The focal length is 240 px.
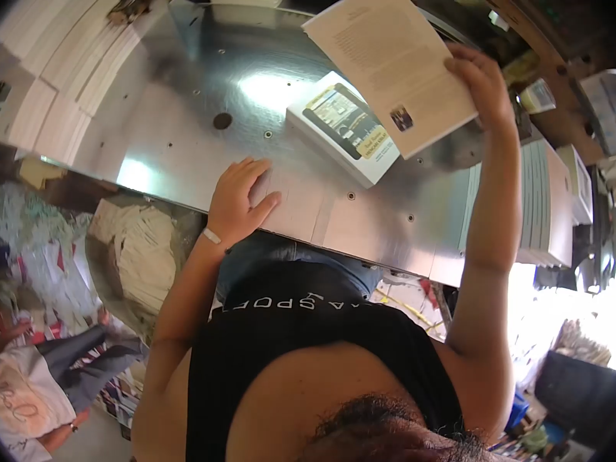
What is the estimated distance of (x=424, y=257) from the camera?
0.63 meters

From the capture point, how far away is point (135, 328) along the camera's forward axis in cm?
51.3

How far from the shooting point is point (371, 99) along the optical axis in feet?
0.83

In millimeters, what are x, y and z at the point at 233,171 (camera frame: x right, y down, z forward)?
(-130, -104, 393)

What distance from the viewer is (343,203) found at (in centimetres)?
44.9

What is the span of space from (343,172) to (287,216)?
0.14 m

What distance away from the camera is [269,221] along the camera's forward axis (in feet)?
1.43

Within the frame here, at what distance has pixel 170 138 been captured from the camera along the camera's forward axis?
55.8 cm

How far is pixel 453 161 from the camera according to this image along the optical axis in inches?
23.76

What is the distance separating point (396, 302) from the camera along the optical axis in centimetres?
124.0

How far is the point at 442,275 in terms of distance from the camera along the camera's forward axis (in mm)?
486

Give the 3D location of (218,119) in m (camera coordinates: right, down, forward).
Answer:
(-0.174, -0.220, 0.410)

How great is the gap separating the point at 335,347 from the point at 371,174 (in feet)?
1.03

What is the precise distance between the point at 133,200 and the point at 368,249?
0.72 m

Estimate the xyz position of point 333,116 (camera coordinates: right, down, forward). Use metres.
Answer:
(0.049, -0.214, 0.408)
